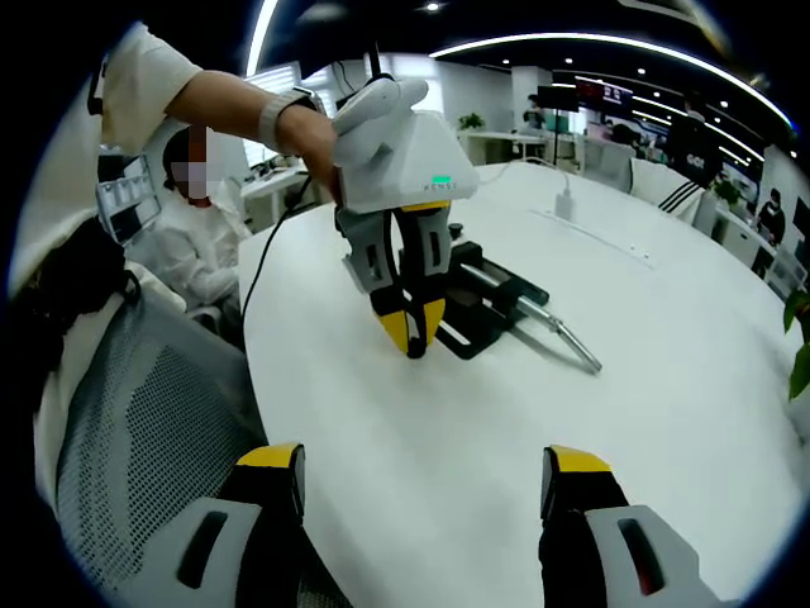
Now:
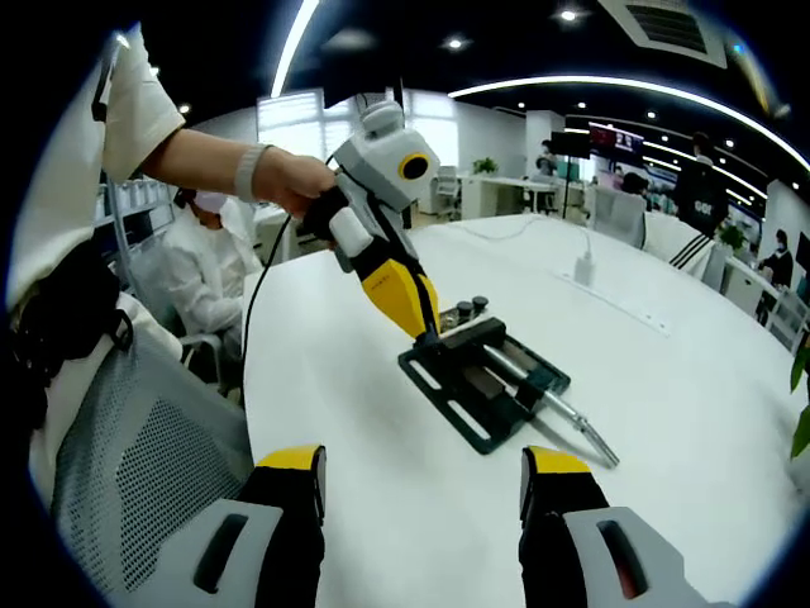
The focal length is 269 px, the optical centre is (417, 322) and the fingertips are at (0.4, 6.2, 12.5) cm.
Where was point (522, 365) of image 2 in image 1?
[498, 279]
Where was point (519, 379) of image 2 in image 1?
[493, 288]
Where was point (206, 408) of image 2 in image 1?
[210, 353]
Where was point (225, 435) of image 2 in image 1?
[228, 376]
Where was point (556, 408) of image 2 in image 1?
[531, 313]
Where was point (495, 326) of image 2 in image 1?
[471, 248]
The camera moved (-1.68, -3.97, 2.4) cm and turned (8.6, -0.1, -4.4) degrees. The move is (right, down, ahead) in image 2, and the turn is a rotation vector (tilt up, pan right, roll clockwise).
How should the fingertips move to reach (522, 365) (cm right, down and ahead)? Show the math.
Same point in image 1: (498, 279)
Lens distortion: too large to triangulate
Estimated depth ≈ 25.5 cm
Right of the camera ≈ 10.6 cm
Down from the camera ≈ 4.3 cm
Offset = (right, down, depth) - fingertips = (10.6, 4.3, 25.5) - (0.4, 6.2, 12.5) = (10.2, -1.9, 13.0) cm
If I closed now, would that point be between the fingertips? no
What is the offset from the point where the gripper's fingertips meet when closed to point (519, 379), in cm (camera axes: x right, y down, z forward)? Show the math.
Same point in image 1: (493, 288)
Lens distortion: too large to triangulate
Estimated depth ≈ 22.9 cm
Right of the camera ≈ 9.3 cm
Down from the camera ≈ 5.2 cm
Offset = (right, down, depth) - fingertips = (9.3, 5.2, 22.9) - (0.4, 6.2, 12.5) = (8.9, -1.0, 10.4) cm
If I closed now, would that point be between the fingertips? no
